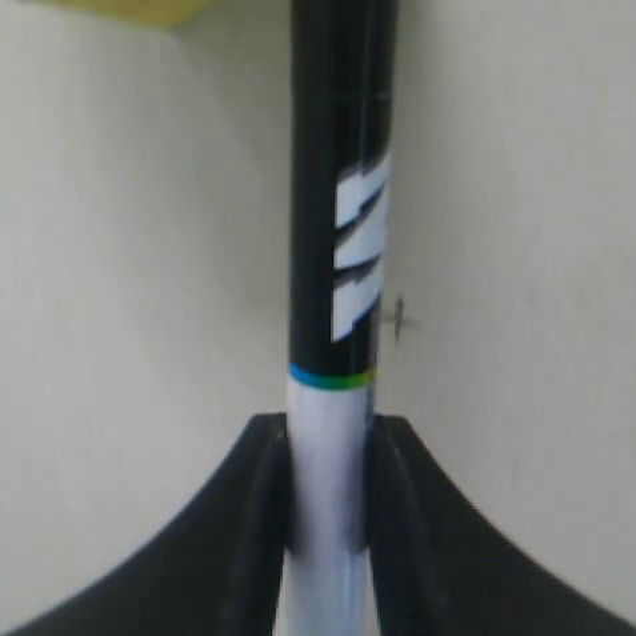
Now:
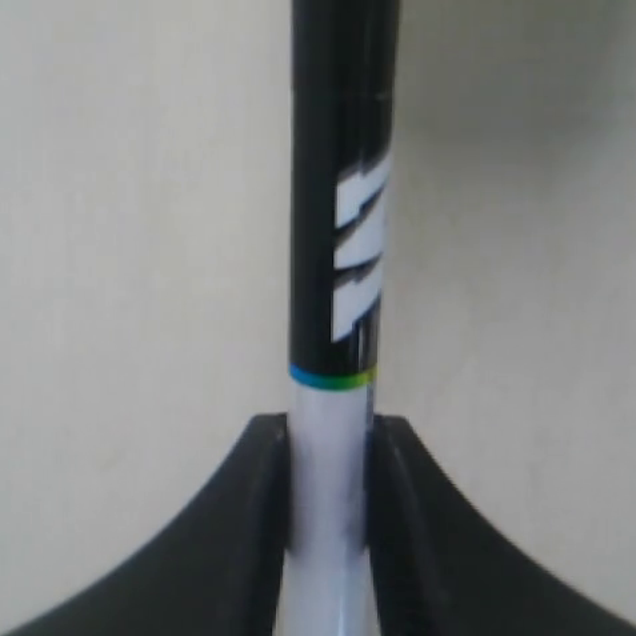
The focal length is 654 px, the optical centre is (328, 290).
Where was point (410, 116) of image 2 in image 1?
out of view
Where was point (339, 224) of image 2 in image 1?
moved
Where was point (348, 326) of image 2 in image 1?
moved
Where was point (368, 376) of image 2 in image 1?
moved
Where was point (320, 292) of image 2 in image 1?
moved
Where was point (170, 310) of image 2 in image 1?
out of view
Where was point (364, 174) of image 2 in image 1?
moved
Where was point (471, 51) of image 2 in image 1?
out of view
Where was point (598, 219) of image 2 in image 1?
out of view
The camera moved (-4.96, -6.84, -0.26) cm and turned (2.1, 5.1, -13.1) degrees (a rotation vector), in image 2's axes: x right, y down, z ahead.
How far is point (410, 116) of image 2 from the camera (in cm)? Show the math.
Same point in image 1: out of view, so can't triangulate
Estimated depth ~ 13.0 cm
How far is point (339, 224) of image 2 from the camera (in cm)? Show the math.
Same point in image 1: it moved, so can't triangulate
Estimated depth ~ 8.8 cm
